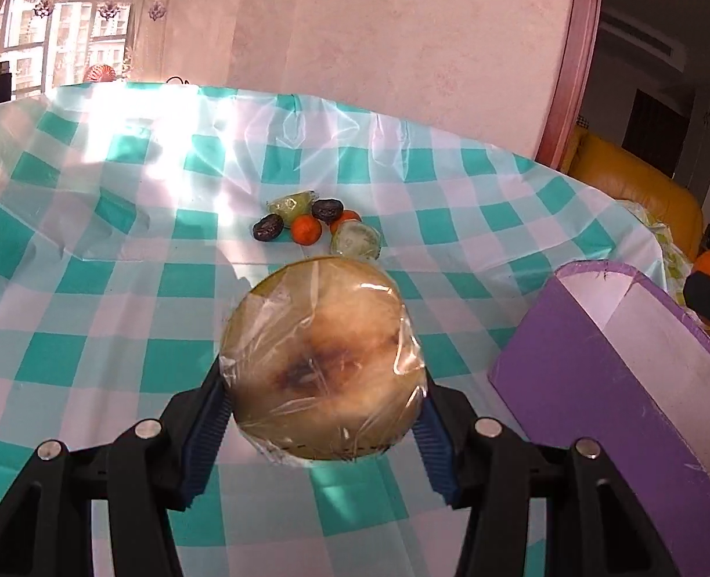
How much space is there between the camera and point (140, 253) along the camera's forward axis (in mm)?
340

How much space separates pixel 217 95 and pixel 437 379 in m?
0.436

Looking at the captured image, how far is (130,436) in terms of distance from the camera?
6.5 cm

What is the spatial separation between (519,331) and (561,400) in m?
0.073

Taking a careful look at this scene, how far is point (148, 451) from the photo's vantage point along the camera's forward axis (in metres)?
0.063

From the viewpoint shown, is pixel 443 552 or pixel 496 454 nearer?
pixel 496 454

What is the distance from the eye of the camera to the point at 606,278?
34.9cm

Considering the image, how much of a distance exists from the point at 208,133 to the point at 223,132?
20mm

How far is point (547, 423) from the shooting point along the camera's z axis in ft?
0.791

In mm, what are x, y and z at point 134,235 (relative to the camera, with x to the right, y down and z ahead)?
(-258, -60, 361)

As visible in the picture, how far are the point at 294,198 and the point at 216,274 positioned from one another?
5.50 inches

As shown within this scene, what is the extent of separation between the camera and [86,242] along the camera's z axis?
304mm

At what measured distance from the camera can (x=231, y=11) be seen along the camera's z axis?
679 mm

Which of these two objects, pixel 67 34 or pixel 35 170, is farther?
pixel 67 34

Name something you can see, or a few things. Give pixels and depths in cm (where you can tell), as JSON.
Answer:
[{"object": "checked tablecloth", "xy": [61, 296], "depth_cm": 25.4}, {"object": "purple box", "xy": [641, 400]}]

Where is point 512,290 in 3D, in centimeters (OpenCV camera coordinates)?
(21.9, 0.5, 46.2)

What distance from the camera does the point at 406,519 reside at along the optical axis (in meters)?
0.191

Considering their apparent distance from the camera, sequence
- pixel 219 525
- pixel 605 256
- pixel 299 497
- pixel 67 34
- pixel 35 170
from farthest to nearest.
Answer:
pixel 67 34 > pixel 605 256 > pixel 35 170 > pixel 299 497 > pixel 219 525
